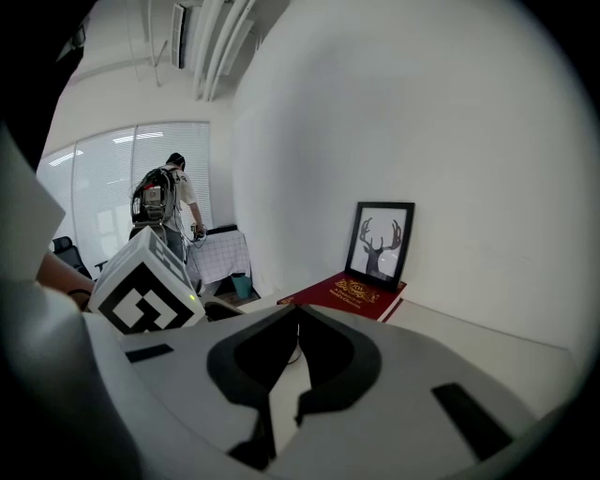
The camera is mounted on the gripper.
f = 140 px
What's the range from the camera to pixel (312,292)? Looks like 30.7 cm.
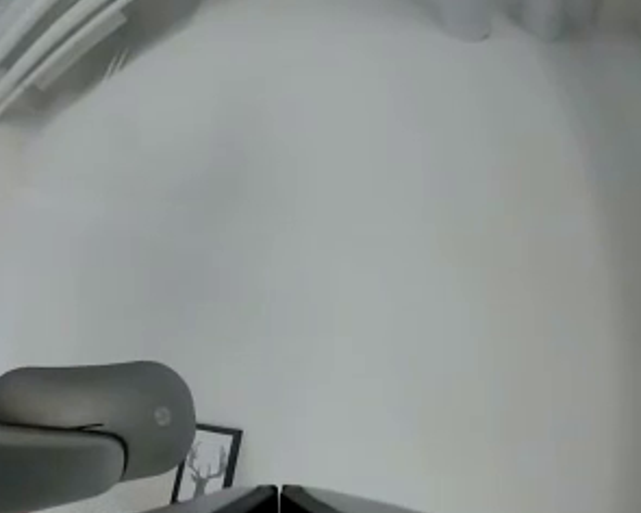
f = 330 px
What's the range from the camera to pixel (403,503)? Looks like 47.3 cm.
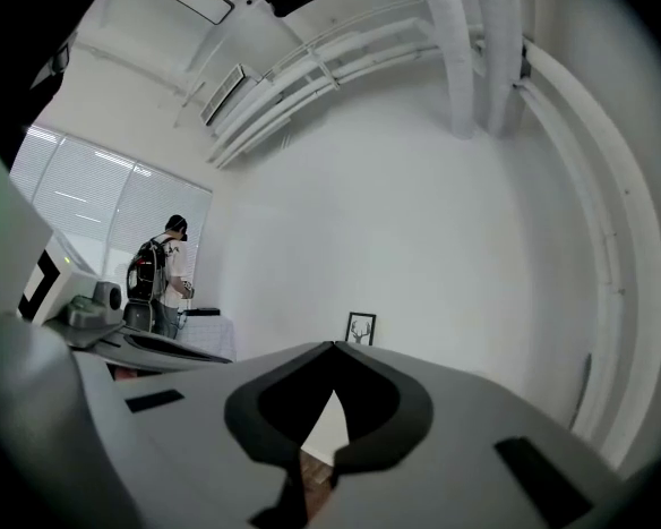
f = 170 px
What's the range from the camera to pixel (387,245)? Looks like 85.8 cm.
